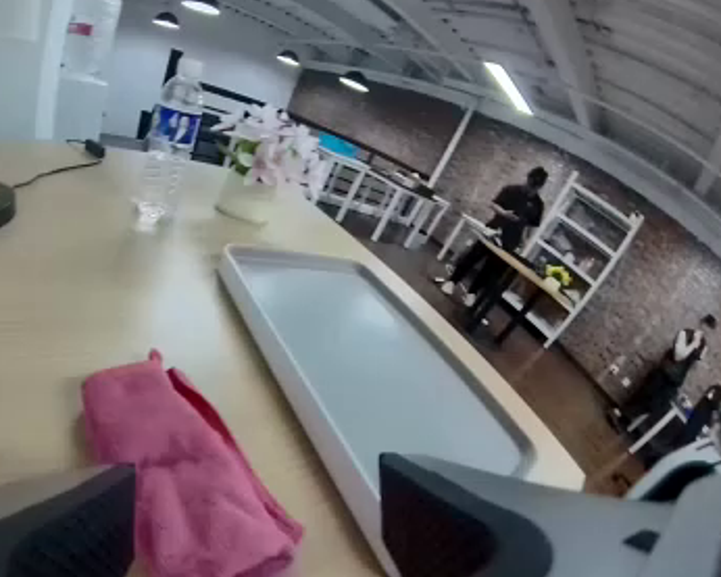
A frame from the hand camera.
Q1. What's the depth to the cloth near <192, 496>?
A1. 11.7 cm.

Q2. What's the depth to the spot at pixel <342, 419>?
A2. 25.3 cm.

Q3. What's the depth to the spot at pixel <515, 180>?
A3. 487.8 cm.

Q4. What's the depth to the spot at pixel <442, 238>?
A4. 546.3 cm.

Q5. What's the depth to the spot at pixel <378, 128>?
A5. 600.7 cm.

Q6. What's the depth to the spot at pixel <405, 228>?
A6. 536.4 cm.

